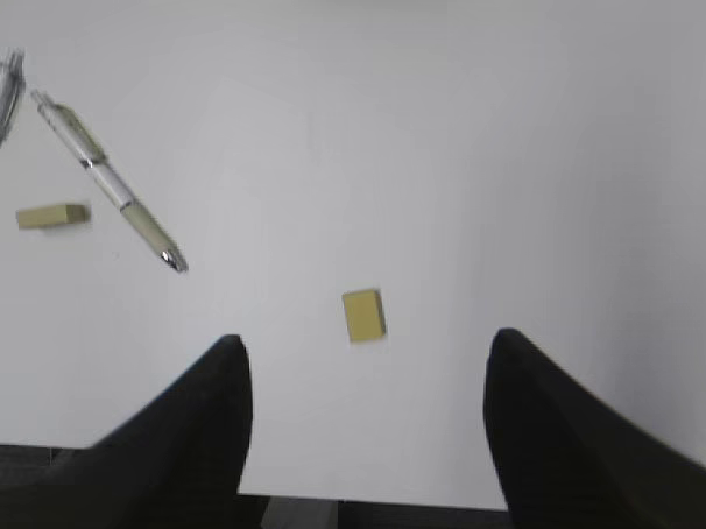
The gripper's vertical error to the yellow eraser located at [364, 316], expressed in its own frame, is 10.9 centimetres down.
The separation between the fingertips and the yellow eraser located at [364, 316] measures 23.9 centimetres.
